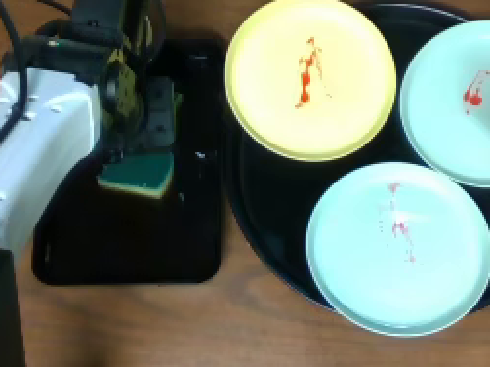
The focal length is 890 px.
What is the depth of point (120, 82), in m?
0.64
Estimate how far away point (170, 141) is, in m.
0.80
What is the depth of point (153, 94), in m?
0.81
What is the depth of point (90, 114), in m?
0.60
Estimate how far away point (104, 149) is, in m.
0.80
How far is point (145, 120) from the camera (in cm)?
79.4
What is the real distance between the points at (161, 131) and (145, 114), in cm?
2.3
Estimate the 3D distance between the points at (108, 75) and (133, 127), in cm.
14.0
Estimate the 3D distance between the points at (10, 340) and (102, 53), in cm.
23.2
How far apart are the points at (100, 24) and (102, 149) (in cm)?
15.1
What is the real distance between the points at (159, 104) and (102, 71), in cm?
18.9
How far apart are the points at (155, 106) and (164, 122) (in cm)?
1.7
